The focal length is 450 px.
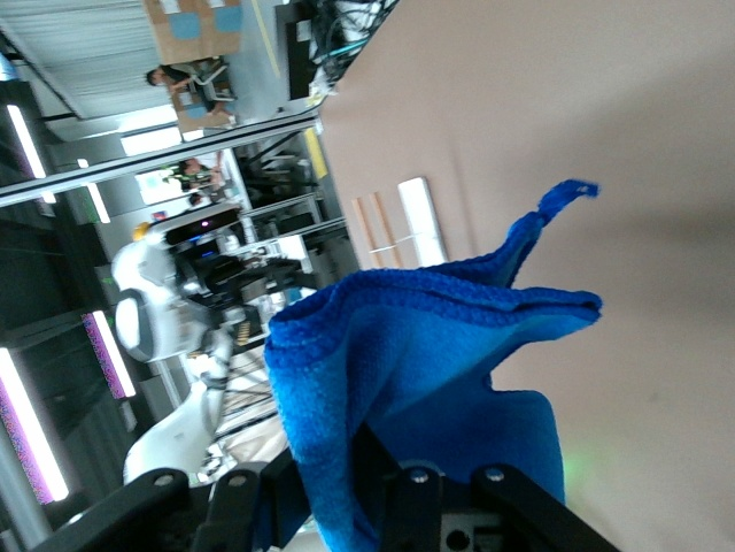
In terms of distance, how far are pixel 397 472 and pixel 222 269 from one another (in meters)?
0.400

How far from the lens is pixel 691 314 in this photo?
49.0 centimetres

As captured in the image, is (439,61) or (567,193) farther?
(439,61)

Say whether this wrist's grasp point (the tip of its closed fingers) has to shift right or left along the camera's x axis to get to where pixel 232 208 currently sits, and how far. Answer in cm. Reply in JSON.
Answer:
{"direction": "left", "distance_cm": 14.0}

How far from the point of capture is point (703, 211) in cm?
44.2

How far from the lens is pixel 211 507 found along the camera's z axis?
3.80 inches

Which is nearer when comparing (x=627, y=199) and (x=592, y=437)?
(x=627, y=199)

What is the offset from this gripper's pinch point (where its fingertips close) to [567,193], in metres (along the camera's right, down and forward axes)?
(0.088, -0.093, 0.009)

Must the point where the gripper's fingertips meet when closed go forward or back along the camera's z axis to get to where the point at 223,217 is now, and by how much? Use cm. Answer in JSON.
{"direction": "forward", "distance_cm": 32.3}

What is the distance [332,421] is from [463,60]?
71.4cm

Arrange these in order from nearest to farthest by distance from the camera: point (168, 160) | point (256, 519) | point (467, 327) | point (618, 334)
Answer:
point (256, 519)
point (467, 327)
point (618, 334)
point (168, 160)

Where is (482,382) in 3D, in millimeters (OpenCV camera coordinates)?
(38, 35, 148)

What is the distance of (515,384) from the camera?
888 mm

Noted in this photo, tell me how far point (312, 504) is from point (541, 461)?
0.256 feet

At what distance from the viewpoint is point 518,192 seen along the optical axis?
686 millimetres

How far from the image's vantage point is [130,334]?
47.5 centimetres

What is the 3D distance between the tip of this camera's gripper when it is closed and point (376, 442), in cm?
3.5

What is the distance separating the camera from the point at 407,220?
1082mm

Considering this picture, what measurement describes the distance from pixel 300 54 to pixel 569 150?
815mm

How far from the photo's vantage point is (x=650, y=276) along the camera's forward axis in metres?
0.523

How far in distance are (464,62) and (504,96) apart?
102 millimetres

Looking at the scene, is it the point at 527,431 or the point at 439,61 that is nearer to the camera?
the point at 527,431

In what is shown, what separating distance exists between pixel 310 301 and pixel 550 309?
7.1 centimetres

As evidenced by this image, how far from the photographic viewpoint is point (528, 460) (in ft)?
0.476

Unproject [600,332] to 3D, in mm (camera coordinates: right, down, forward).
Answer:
(325, 78, 626)

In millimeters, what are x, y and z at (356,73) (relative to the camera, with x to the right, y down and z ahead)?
(-33, -491, 1063)

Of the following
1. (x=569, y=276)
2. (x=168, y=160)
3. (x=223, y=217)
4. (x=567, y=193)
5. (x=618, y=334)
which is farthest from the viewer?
(x=168, y=160)
